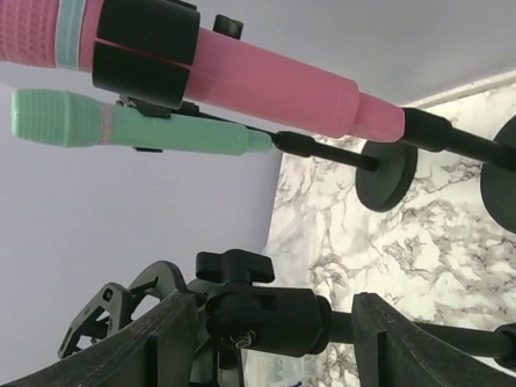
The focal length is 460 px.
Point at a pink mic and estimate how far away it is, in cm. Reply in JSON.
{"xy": [9, 11], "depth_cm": 17.1}
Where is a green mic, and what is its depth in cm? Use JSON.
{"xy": [62, 118], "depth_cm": 34.9}
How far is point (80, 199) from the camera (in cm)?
82.8
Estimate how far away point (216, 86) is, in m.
0.21
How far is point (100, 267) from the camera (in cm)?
84.6
